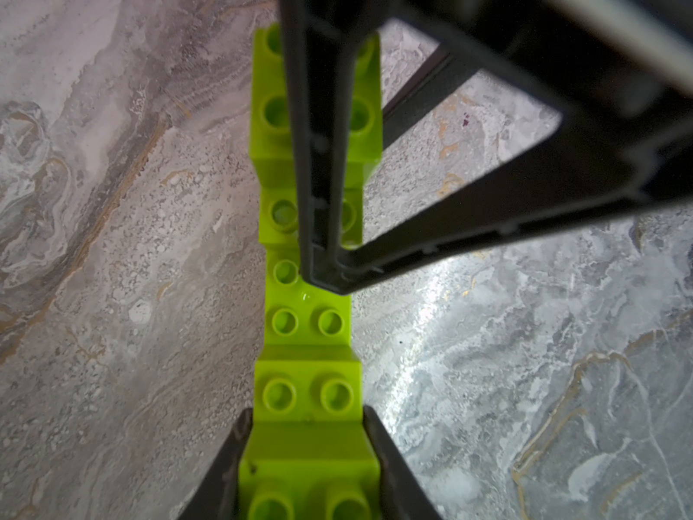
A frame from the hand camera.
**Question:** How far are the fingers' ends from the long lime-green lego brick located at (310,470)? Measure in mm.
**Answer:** Around 31 mm

